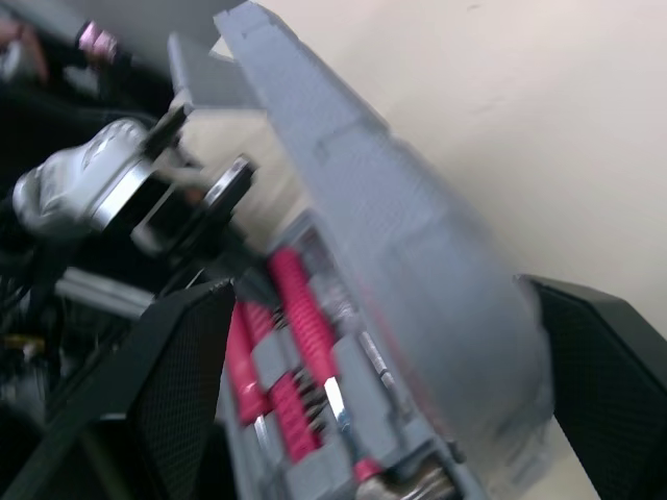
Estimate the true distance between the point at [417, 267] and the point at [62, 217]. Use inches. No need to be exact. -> Just about 10in.
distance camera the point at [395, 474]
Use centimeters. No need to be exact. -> The depth is 17cm.
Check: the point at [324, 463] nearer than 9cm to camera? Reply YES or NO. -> NO
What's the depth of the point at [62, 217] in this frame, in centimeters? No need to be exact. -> Roughly 26cm.
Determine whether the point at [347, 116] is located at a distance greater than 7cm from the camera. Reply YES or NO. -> YES
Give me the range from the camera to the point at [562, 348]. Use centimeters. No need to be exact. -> 7cm.
